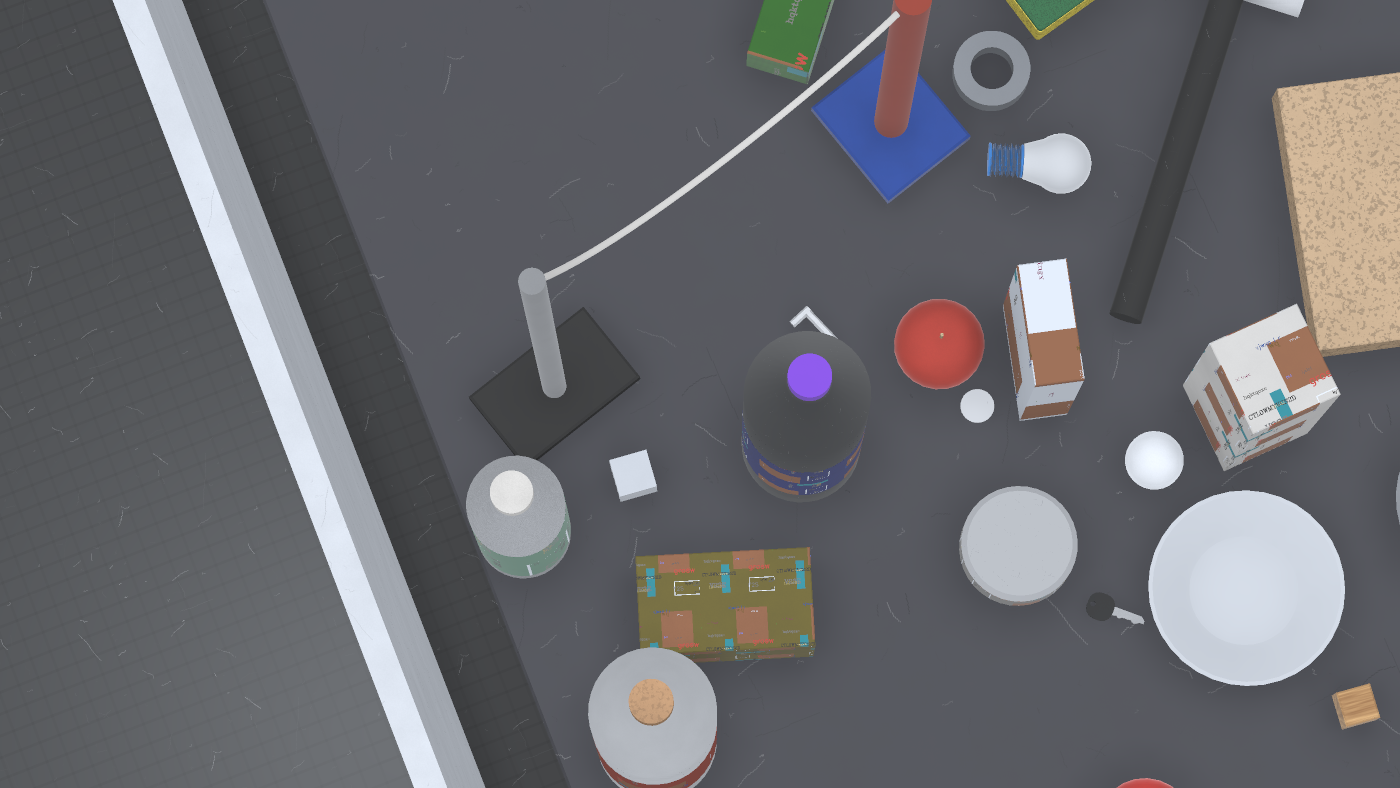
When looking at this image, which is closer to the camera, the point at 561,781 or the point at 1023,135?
the point at 1023,135

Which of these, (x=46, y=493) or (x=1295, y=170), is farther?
(x=46, y=493)

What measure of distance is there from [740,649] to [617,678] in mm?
203

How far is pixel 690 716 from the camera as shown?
3096 mm

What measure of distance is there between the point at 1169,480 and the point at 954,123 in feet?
1.02

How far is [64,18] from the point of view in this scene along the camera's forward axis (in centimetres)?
428.8

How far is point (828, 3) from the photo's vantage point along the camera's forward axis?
3.40 metres

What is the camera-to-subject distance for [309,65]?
3.44 m

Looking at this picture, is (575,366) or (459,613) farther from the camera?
(459,613)

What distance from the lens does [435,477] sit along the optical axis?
4219mm

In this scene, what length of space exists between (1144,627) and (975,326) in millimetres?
254

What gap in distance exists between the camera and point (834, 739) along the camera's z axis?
335.9 centimetres

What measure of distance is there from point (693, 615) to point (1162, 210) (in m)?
0.47

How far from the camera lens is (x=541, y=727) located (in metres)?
4.18

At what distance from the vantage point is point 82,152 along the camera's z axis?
4268 millimetres

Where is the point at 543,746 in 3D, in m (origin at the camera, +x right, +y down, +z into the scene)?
(-0.142, 0.321, 4.180)

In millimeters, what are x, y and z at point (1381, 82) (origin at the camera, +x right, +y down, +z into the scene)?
(504, -230, 3399)
